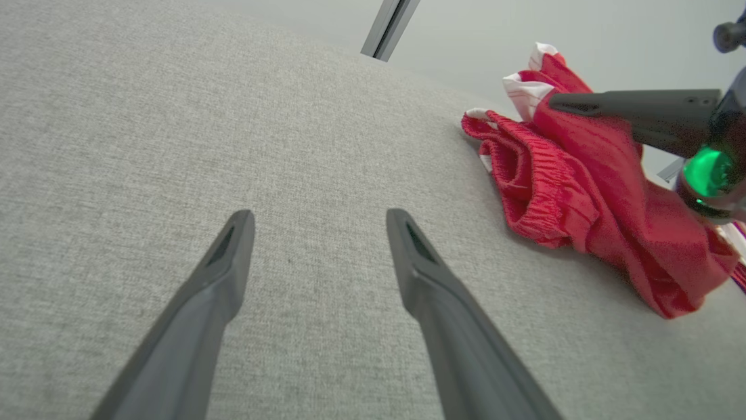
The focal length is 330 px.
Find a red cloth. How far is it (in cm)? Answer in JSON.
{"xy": [582, 200], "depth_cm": 19.6}
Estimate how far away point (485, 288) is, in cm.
17.9
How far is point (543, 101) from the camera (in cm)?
21.6
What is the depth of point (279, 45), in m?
0.304
